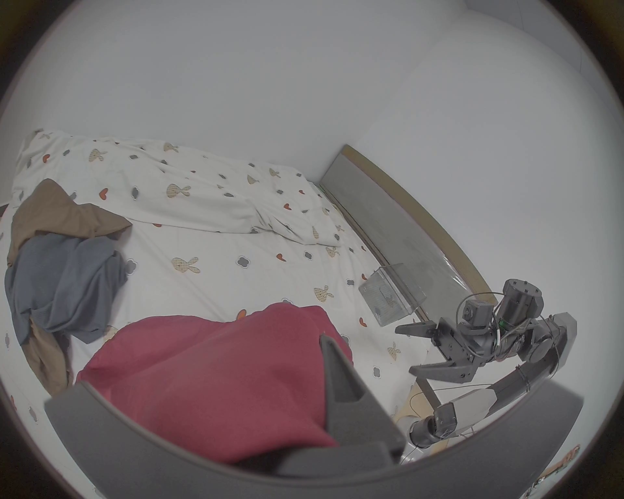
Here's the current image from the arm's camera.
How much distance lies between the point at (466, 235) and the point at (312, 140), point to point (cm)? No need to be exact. 119 cm
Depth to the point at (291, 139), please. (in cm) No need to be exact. 97 cm
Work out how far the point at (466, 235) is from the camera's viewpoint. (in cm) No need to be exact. 80 cm
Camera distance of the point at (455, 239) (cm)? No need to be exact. 85 cm
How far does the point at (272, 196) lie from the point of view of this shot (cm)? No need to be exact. 78 cm
